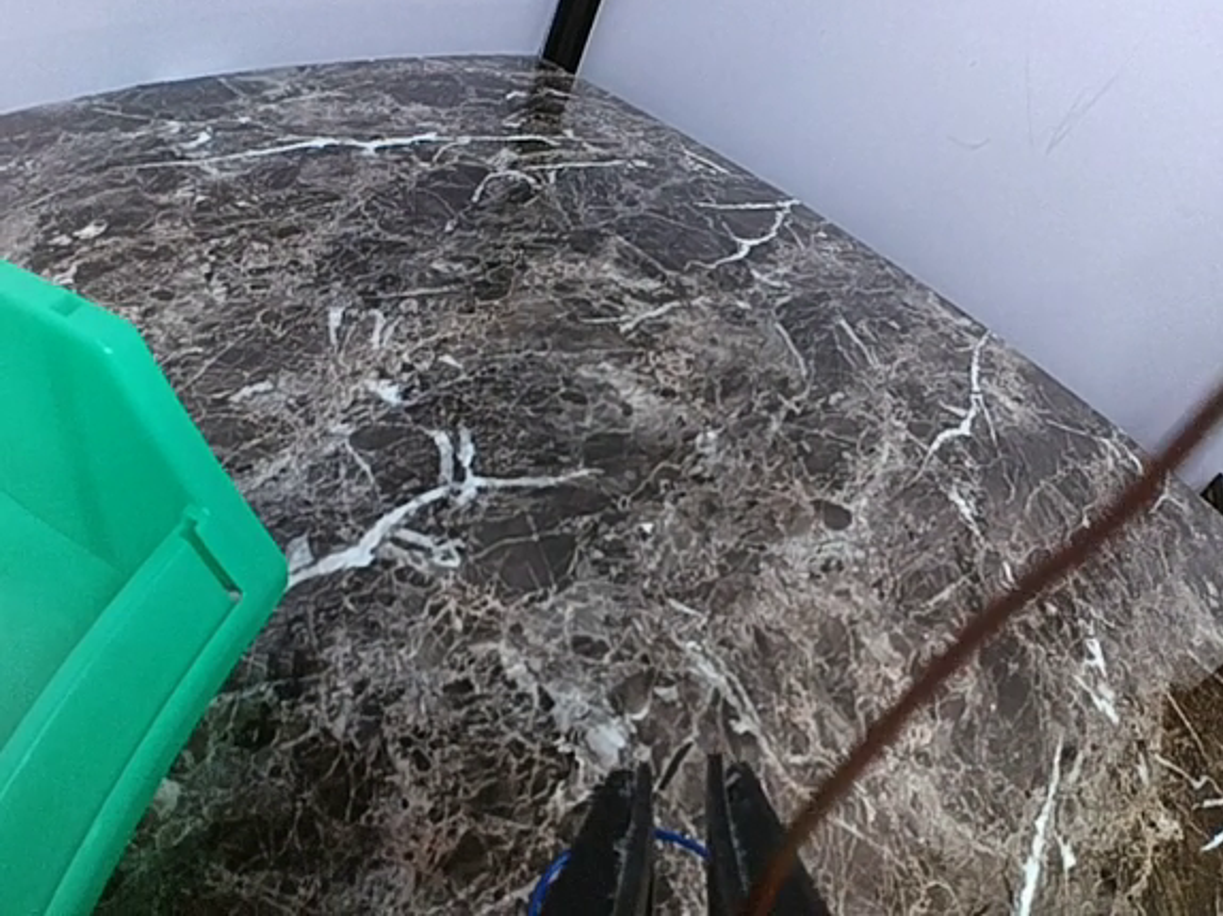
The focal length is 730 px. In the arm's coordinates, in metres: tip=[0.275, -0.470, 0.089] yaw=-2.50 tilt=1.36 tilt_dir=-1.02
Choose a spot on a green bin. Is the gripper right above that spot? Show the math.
Green bin: pixel (116, 680)
Going straight down, the gripper lands at: (562, 907)
Gap right in the picture ≈ -0.096 m
Gap up in the picture ≈ 0.009 m
Picture right, in the arm's axes = (cos(yaw), sin(yaw)) = (cos(-2.50), sin(-2.50)) = (-0.801, -0.598)
Picture up, in the arm's axes = (-sin(yaw), cos(yaw)) = (0.598, -0.801)
Move = gap right · picture right + gap up · picture up = -0.096 · (-0.801, -0.598) + 0.009 · (0.598, -0.801) = (0.082, 0.050) m
Goal = tip + move = (0.275, -0.470) + (0.082, 0.050) = (0.357, -0.420) m
Distance to move = √(0.082² + 0.050²) = 0.096 m
Lined up (within 0.02 m)? 0.096 ≥ 0.02, so no
